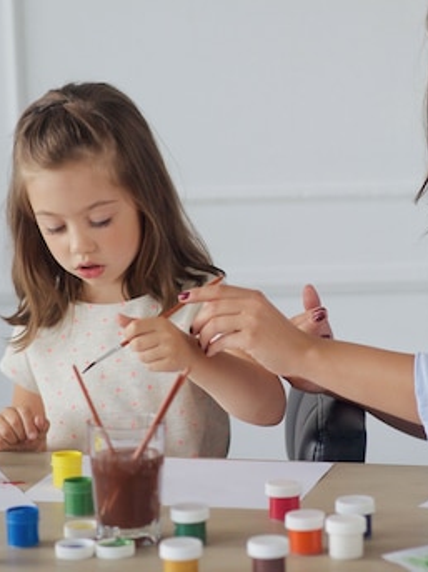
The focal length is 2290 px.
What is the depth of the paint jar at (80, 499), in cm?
224.6
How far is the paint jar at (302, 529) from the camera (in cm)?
209.2
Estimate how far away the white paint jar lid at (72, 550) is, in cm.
210.1
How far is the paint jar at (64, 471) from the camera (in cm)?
237.7
